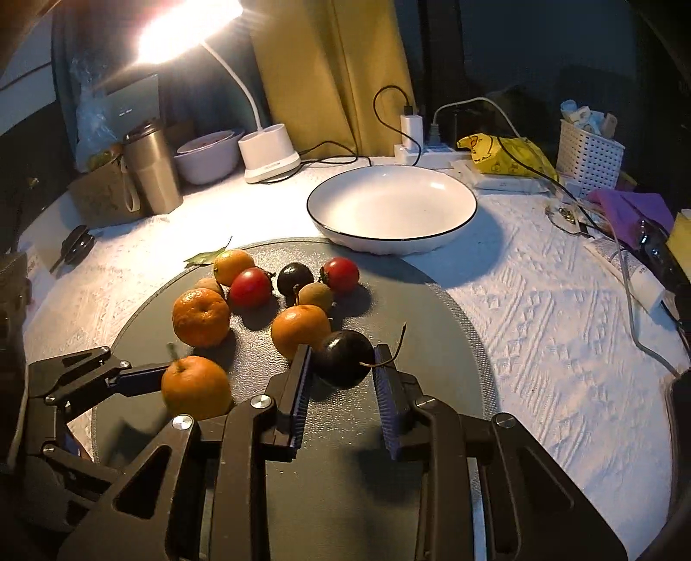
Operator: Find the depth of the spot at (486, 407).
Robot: 12.5 cm
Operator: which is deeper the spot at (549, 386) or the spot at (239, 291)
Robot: the spot at (239, 291)
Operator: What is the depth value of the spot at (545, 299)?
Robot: 17.3 cm
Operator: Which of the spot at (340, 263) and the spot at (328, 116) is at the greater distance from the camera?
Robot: the spot at (328, 116)
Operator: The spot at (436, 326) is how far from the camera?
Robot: 17.2 cm
